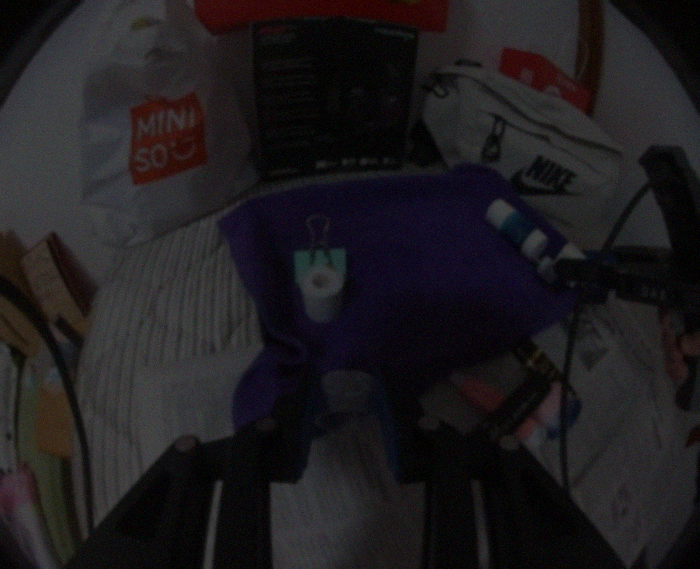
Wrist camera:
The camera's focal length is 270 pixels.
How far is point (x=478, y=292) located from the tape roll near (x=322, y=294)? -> approx. 138 mm
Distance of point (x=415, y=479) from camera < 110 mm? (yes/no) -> yes
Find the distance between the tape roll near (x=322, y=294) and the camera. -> approx. 175 mm
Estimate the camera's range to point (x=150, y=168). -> approx. 190 mm
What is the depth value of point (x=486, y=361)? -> approx. 179 mm
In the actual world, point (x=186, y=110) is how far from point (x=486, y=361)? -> approx. 332 mm
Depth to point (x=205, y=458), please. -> approx. 63 mm
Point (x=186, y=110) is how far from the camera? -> approx. 165 mm
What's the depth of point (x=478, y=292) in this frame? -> approx. 217 mm
